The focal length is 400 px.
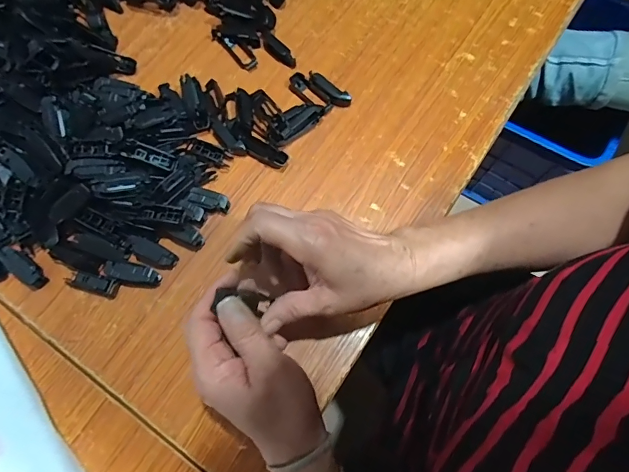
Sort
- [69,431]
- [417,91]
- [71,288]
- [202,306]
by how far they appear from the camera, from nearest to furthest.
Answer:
[202,306] < [69,431] < [71,288] < [417,91]

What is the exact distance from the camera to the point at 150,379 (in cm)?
35.2

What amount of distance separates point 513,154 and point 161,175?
70.1cm

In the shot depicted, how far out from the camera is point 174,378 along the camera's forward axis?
35.4 centimetres

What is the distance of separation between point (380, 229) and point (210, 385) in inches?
8.46

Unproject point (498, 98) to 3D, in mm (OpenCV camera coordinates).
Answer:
(200, -149, 435)

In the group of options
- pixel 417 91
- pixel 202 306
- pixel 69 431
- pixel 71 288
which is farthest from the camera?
pixel 417 91

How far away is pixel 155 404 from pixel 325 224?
21.9 centimetres

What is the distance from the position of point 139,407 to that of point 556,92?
2.497 ft

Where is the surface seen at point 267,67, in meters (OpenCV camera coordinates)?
(-0.053, -0.190, 0.452)

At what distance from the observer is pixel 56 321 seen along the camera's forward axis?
0.367 m

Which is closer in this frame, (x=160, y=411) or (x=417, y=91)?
(x=160, y=411)

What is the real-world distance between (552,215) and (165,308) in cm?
34.0

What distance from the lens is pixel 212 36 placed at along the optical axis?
461 mm

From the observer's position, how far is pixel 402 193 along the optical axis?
1.327ft

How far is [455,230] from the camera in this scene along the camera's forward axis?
312 millimetres

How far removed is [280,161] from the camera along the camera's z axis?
0.408 m

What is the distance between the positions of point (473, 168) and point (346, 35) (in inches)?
8.51

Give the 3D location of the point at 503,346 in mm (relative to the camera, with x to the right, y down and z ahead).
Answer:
(126, 74, 267)

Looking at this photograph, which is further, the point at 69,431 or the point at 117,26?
the point at 117,26

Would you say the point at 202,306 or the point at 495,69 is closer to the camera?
the point at 202,306

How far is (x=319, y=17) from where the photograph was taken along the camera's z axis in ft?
1.553

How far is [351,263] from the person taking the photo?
0.937 feet
